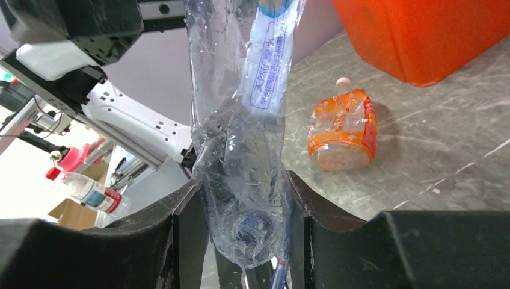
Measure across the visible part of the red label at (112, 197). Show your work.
True size ≈ 6.2 cm
Edges: (112, 189), (113, 210)
Size in the image = sqrt((113 - 112)^2 + (210 - 189)^2) = 21 px
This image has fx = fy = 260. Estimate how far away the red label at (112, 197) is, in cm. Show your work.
Depth = focal length * true size / size in the image = 260 * 6.2 / 21 = 76.8 cm
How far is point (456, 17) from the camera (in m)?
0.387
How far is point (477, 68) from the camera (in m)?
0.432
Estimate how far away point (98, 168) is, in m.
1.327
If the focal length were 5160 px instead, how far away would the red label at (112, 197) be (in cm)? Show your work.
Depth = focal length * true size / size in the image = 5160 * 6.2 / 21 = 1523.4 cm
